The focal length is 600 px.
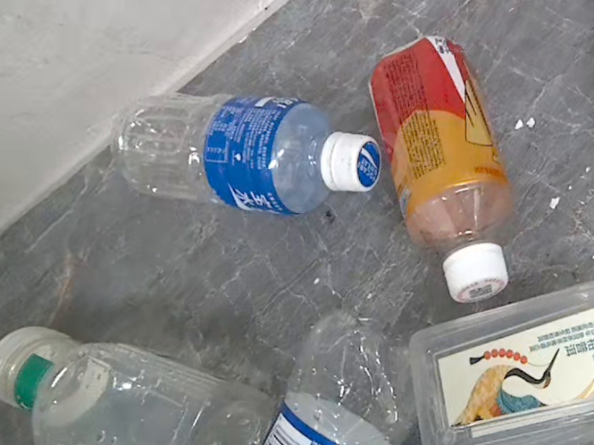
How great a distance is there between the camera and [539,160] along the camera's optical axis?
0.321m

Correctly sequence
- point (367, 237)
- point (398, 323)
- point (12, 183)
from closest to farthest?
1. point (398, 323)
2. point (367, 237)
3. point (12, 183)

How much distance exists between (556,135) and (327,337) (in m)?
0.164

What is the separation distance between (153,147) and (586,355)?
277 millimetres

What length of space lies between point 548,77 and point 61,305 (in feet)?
1.161

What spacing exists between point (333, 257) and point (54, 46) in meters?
0.248

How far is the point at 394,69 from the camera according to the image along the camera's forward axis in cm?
32.5

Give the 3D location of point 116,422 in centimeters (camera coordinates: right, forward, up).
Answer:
(-7.8, 34.0, -8.9)

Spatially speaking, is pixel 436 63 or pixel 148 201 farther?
pixel 148 201

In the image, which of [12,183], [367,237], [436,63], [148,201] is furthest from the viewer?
[12,183]

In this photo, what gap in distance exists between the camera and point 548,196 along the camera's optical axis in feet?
1.020

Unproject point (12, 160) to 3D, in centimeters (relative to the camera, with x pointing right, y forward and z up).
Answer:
(-19.1, 53.7, 4.4)

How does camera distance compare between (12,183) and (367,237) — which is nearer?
(367,237)

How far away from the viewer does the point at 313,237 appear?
15.35 inches

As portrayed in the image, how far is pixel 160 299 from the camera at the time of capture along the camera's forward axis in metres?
0.438

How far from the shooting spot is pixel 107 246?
481 mm

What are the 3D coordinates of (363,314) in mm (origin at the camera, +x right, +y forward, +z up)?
(40, 352, -48)

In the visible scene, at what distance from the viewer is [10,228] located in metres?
0.542

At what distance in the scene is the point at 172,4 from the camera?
1.614ft

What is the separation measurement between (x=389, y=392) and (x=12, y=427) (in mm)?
283

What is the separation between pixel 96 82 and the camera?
0.515m

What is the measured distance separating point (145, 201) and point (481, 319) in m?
0.292

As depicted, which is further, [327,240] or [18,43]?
[18,43]
